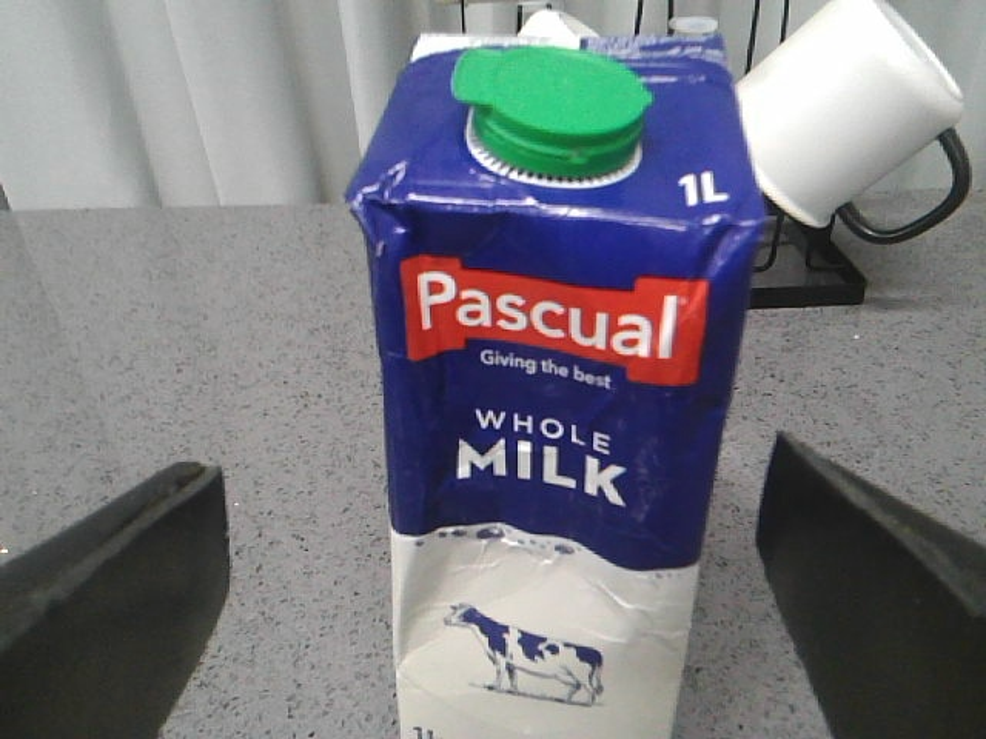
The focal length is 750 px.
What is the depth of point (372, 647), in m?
0.27
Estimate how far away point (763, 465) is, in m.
0.34
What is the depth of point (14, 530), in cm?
33.0
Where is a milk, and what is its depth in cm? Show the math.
Location: (556, 387)
Edges: (382, 375), (734, 375)
Apparent size = 734 − 382 = 352 px
Actual size ≈ 6.6 cm
Depth = focal length × actual size ÷ apparent size = 750 × 6.6 ÷ 352 = 14.1 cm
